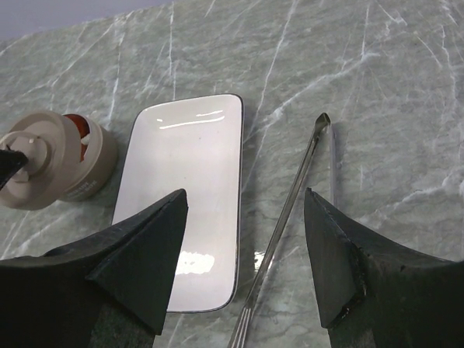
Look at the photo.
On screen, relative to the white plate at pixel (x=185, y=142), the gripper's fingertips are lower.
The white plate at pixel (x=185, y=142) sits 26.5 cm from the gripper's fingertips.
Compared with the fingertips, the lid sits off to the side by 23.3 cm left.
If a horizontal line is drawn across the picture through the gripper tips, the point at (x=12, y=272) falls below it.
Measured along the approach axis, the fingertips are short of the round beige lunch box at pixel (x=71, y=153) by 14.7 cm.
